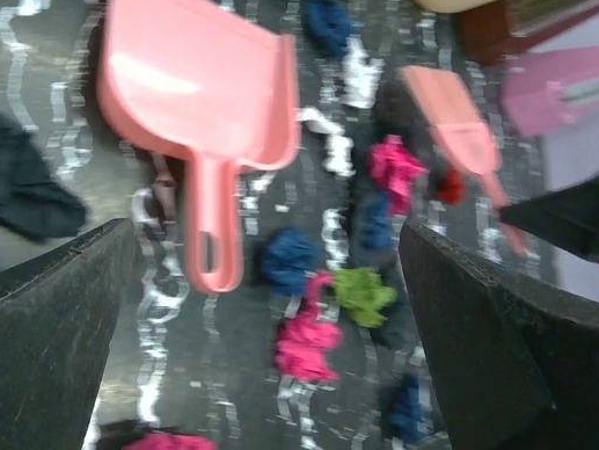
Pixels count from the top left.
With a tolerance of 42 mm, is the gripper pointed at the dustpan handle at pixel <212, 212>?
(1) Yes
(2) No

(2) No

Along the tool's pointing axis, how far past the tip is the dustpan handle at pixel <212, 212>?
(1) 144 mm
(2) 66 mm

(2) 66 mm

How far does the camera sit from the pink dustpan at pixel <199, 89>?
(1) 80 mm
(2) 304 mm
(3) 156 mm

(2) 304 mm

